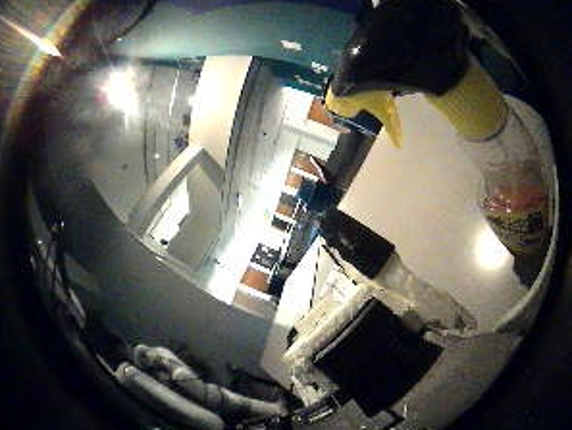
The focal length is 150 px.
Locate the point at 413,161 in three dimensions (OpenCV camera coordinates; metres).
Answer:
(0.307, -0.128, 0.267)

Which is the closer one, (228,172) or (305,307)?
(305,307)

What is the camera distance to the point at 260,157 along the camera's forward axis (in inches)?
189.12

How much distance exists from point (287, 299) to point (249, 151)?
4039mm

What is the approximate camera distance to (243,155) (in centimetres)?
385.7

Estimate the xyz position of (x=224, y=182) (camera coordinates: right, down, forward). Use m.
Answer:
(-1.601, -0.832, 3.609)

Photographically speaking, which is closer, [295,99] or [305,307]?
[305,307]

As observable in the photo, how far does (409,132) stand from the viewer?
0.295 m

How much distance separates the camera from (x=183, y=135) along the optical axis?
11.173 feet

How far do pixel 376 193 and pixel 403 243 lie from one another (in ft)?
0.741

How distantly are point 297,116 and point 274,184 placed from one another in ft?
9.136

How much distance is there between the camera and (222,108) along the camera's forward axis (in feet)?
9.003

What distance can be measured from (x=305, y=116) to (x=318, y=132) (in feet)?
2.520

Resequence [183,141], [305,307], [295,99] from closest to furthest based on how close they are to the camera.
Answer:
1. [305,307]
2. [183,141]
3. [295,99]

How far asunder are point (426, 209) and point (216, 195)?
4117 millimetres

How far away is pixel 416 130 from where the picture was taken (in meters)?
0.260

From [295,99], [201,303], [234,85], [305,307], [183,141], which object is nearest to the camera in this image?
[305,307]

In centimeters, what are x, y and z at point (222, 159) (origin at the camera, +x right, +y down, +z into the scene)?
(-155.4, -133.6, 327.5)

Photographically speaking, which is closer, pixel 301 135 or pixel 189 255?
pixel 189 255

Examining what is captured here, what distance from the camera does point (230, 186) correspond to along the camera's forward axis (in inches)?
155.03

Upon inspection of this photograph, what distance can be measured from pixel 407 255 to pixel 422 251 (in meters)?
0.037

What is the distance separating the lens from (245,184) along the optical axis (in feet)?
15.454

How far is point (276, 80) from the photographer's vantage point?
10.456ft
